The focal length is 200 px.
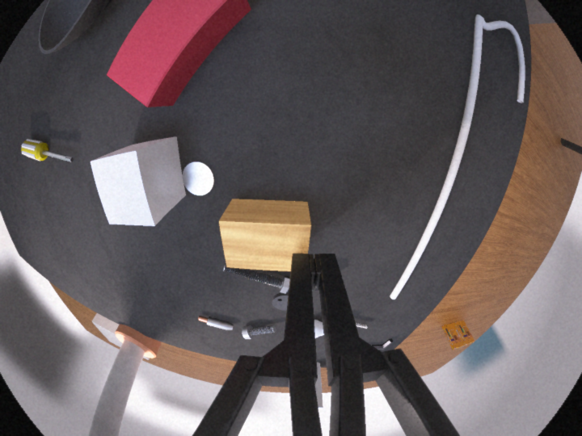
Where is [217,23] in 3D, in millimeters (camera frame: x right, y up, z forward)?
(-35, 92, 61)

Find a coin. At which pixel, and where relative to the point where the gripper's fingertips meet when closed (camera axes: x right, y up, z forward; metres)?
[198,178], offset (-0.069, 0.048, 0.012)

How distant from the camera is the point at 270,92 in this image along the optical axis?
9.5 centimetres

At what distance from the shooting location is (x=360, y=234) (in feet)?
0.455

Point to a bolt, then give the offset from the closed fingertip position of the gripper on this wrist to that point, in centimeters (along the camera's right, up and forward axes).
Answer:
(263, 278), offset (-3.3, -2.2, 4.4)

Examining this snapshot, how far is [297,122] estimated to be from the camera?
103mm

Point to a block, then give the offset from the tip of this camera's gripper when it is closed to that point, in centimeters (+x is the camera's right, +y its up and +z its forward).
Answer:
(264,233), offset (-2.5, 1.5, 0.0)

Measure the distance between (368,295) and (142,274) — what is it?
0.225 meters

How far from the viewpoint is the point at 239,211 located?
11.1 centimetres

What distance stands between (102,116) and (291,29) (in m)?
0.142

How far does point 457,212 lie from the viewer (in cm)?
12.9

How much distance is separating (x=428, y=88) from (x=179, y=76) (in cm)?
14.1

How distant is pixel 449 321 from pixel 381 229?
285.7 cm

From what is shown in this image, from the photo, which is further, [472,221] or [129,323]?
[129,323]

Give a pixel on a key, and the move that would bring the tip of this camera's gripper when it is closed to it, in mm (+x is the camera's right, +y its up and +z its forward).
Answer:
(280, 301), offset (-20, -50, 65)

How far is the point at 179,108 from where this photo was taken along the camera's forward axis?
9.6 cm

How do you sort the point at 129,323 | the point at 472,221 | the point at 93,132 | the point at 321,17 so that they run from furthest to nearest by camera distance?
the point at 129,323, the point at 472,221, the point at 93,132, the point at 321,17

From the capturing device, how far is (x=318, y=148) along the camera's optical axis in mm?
110

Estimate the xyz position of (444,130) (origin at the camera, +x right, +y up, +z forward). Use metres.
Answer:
(0.101, 0.058, 0.099)

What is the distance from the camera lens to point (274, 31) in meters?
0.076

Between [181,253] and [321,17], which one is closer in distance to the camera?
[321,17]

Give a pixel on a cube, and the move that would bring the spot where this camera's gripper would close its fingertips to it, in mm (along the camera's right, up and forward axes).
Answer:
(140, 182), offset (-83, 40, -27)
